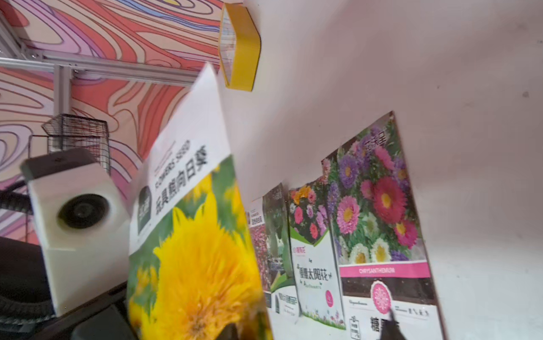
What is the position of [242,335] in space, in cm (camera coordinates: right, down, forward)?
(-0.8, 4.7, 8.8)

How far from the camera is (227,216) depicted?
0.098 m

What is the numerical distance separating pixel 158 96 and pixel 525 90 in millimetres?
903

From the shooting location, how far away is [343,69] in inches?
10.70

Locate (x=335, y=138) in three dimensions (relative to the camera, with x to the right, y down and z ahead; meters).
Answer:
(0.068, -0.030, 0.288)

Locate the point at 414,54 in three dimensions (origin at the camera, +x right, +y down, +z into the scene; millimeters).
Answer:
(102, -77, 191)

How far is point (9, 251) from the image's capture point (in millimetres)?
221

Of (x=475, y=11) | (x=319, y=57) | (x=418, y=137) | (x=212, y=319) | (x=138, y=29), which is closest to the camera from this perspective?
(x=212, y=319)

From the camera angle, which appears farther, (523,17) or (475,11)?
(475,11)

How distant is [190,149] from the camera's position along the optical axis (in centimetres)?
12.4

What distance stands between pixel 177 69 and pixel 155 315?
2.833ft

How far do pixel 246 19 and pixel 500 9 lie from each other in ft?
1.519

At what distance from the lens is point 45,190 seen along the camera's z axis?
0.155 meters

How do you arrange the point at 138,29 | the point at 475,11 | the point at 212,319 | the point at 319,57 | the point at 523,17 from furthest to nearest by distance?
the point at 138,29, the point at 319,57, the point at 475,11, the point at 523,17, the point at 212,319

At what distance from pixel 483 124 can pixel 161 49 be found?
2.752 feet

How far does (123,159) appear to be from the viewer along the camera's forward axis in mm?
831

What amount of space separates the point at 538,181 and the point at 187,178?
163 mm

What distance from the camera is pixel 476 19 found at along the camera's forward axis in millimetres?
148

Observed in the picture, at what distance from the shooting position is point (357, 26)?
0.824 ft

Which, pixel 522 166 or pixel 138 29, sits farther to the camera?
pixel 138 29

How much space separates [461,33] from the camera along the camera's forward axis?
15.7 cm

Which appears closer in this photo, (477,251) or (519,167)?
(519,167)

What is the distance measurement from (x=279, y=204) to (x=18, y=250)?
27.6 cm
